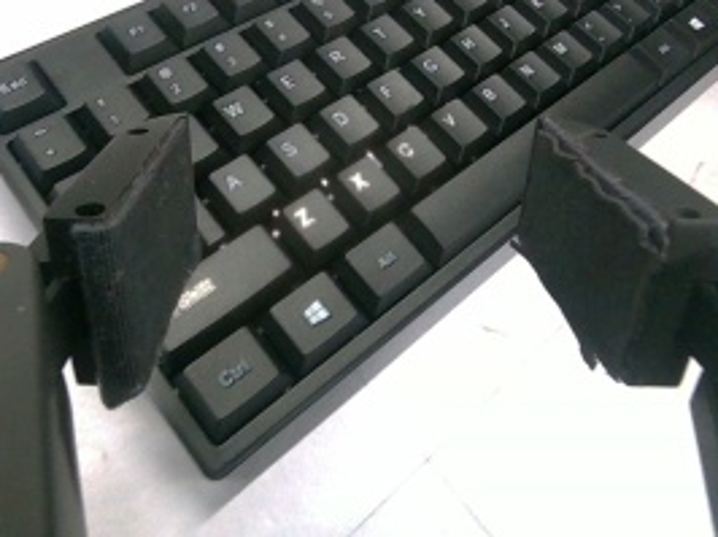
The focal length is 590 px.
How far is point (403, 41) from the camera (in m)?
0.186
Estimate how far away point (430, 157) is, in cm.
16.7
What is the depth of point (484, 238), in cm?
16.3
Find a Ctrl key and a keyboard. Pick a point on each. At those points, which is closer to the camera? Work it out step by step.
Ctrl key: pixel (230, 381), depth ≈ 13.0 cm
Keyboard: pixel (365, 58), depth ≈ 18.0 cm
Compare the depths: 13.0 < 18.0
Closer: Ctrl key
